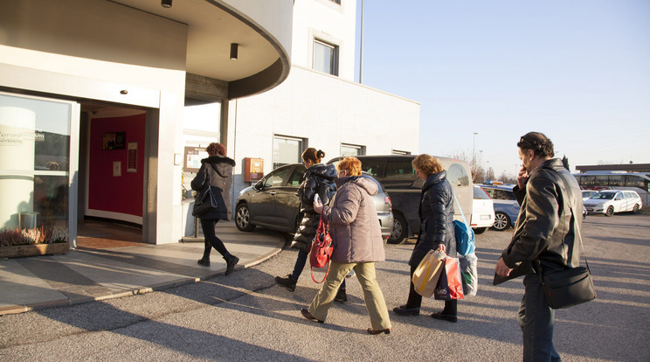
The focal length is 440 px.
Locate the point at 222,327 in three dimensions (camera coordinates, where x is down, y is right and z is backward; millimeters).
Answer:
(1404, -985, -4184)

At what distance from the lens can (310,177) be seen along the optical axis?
5164 mm

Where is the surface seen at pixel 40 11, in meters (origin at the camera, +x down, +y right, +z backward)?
(-2.48, -4.17, -6.39)

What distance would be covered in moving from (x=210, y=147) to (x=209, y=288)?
199 centimetres

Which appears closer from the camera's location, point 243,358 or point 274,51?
point 243,358

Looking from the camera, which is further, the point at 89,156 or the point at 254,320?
the point at 89,156

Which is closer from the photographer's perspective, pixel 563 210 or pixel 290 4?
pixel 563 210

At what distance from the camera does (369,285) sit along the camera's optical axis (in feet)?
13.5

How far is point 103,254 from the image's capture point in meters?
7.02

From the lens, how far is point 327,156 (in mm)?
16688

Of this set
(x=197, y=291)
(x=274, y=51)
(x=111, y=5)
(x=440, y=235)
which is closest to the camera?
(x=440, y=235)

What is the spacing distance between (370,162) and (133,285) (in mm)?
6864

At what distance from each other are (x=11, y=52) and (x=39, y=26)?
1.83 ft

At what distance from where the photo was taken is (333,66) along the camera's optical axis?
2031 centimetres

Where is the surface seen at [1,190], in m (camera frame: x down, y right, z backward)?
(0.14, -4.87, -6.55)

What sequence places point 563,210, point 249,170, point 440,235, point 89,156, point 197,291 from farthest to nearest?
point 249,170, point 89,156, point 197,291, point 440,235, point 563,210

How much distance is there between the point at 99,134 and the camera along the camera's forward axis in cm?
1122

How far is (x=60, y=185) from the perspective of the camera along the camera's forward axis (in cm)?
702

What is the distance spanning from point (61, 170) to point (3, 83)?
5.06 ft

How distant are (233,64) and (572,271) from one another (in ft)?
29.5

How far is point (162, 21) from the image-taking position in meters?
7.82

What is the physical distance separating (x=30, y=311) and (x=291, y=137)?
39.6ft

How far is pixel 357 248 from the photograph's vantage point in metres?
4.11
